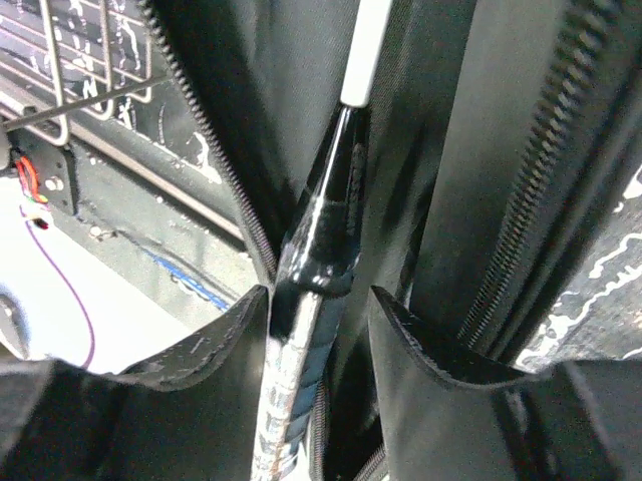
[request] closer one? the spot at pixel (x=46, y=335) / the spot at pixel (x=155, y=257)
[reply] The spot at pixel (x=155, y=257)
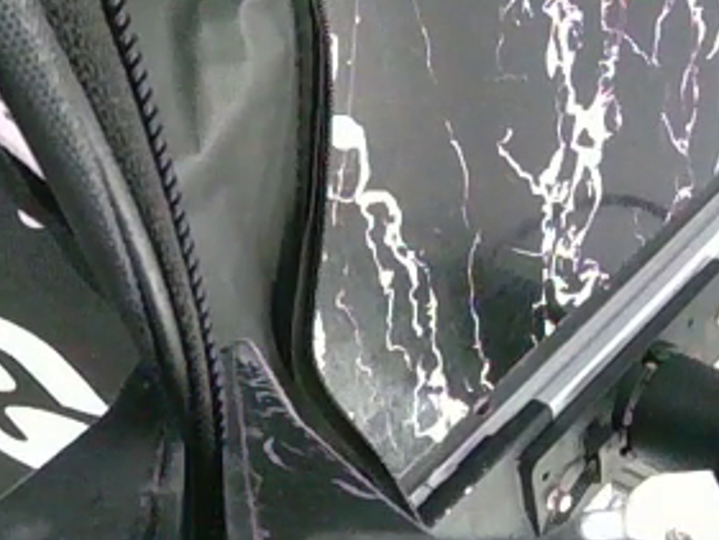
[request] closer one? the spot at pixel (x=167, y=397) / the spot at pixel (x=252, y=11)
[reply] The spot at pixel (x=167, y=397)
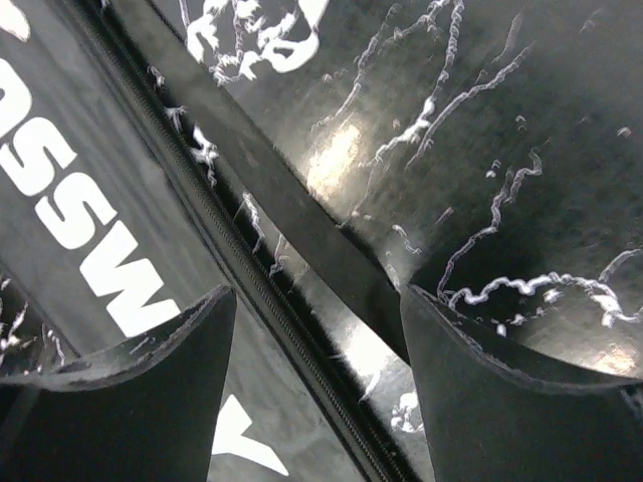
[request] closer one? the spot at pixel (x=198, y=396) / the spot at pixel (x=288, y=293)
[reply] The spot at pixel (x=198, y=396)
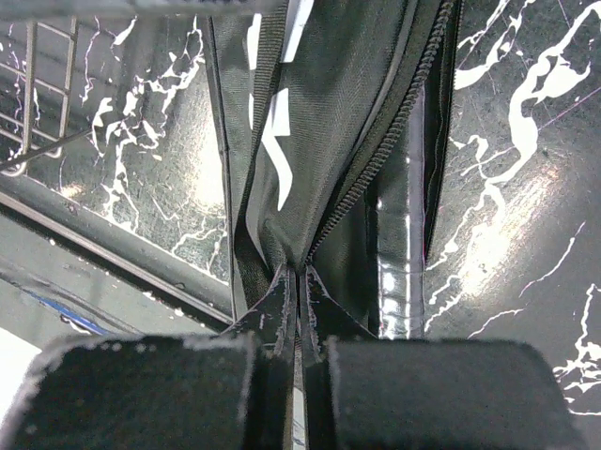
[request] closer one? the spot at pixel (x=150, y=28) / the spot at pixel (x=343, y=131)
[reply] The spot at pixel (x=343, y=131)
